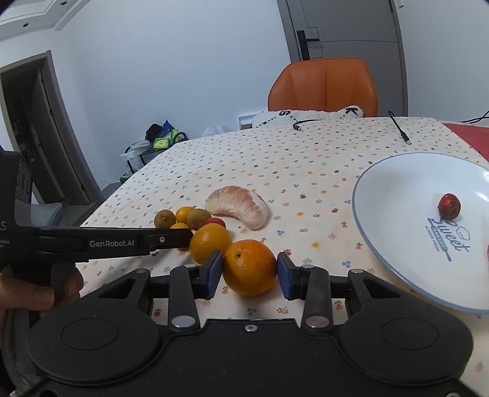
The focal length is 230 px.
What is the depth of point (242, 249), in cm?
13.0
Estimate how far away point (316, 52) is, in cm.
131.6
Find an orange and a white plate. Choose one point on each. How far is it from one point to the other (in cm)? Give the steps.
Orange: pixel (250, 264), depth ≈ 12.4 cm
White plate: pixel (439, 256), depth ≈ 13.3 cm
Difference across the image ≈ 15.2 cm
Depth difference = 13.3 - 12.4 = 0.9 cm
Straight-line distance = sqrt(difference across the image^2 + depth difference^2) = sqrt(15.2^2 + 0.9^2) = 15.2 cm
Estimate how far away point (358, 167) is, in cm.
28.4
